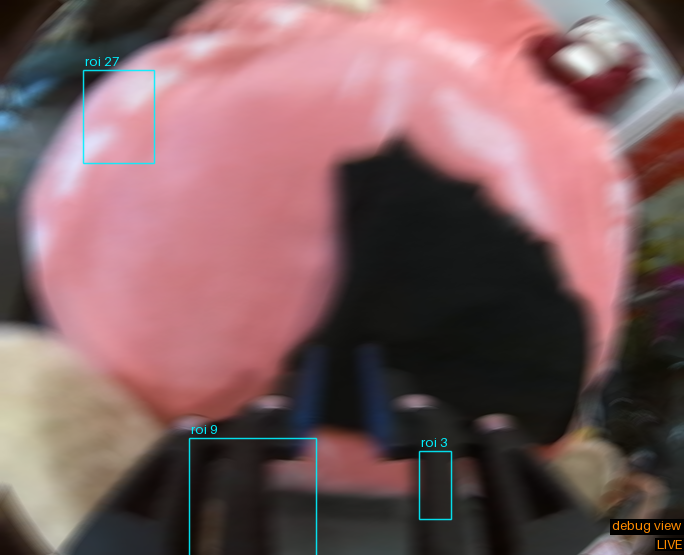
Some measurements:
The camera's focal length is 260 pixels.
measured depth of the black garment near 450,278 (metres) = 0.214
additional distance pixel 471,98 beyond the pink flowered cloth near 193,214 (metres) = 0.196
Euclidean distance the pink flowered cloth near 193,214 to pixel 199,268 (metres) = 0.049
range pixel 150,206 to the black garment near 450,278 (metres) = 0.271
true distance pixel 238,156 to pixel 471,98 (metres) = 0.469
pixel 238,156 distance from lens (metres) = 0.208
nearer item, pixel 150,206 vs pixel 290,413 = pixel 290,413
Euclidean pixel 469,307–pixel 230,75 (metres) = 0.428
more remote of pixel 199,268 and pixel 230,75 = pixel 230,75
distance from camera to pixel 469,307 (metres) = 0.213
